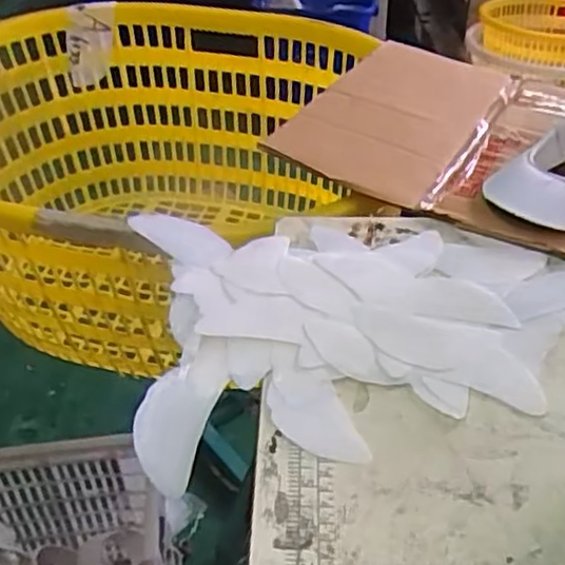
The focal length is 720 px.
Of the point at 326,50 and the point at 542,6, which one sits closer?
the point at 326,50

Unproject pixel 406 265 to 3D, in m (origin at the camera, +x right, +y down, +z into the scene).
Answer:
(0.096, -0.014, 0.556)

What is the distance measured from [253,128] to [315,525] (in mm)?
759

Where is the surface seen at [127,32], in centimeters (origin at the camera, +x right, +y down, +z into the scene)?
(-21.6, -34.8, 100.6)

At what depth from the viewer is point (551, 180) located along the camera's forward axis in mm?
600

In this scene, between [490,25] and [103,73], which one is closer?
[103,73]

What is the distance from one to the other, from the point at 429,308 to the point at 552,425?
0.396 feet

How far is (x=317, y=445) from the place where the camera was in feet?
1.41

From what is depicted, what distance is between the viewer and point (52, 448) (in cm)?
105.5

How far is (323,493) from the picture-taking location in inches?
15.89

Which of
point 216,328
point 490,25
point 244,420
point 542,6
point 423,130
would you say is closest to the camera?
point 216,328

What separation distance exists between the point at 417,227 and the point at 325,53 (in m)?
0.42

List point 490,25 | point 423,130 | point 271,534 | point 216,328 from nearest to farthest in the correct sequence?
point 271,534, point 216,328, point 423,130, point 490,25

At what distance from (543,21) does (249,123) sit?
73.56 inches

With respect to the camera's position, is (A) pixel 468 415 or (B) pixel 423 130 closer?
(A) pixel 468 415

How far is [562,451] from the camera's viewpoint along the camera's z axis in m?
0.42

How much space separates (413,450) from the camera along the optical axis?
42.6cm

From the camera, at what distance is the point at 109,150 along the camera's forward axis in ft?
3.66

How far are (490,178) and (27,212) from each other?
411mm

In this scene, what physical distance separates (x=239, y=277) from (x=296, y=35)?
511 millimetres

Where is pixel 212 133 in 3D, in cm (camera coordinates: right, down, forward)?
(-10.4, -22.3, 107.8)

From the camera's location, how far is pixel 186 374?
479 mm

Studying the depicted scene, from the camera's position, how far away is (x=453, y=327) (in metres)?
0.50
